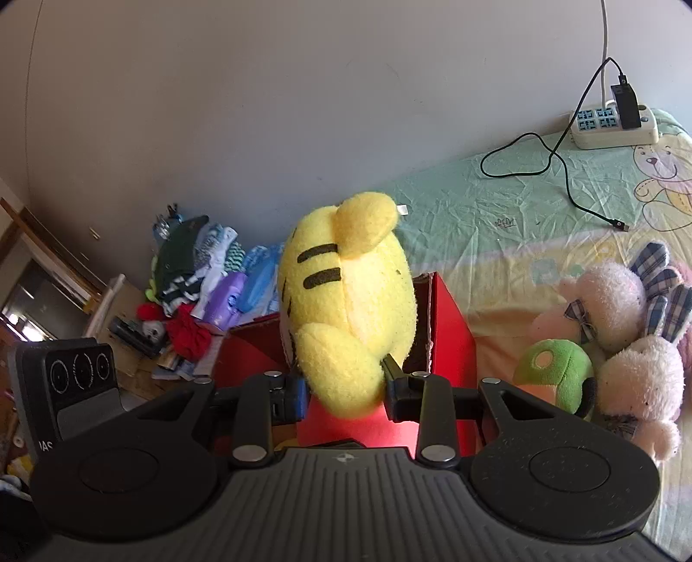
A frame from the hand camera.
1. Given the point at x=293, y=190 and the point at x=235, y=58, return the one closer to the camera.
It looks like the point at x=235, y=58 is nearer.
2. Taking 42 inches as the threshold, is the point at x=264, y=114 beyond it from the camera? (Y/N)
N
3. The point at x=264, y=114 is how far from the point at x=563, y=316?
Around 26.5 inches.
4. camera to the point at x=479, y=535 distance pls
It's about 1.4 inches away.
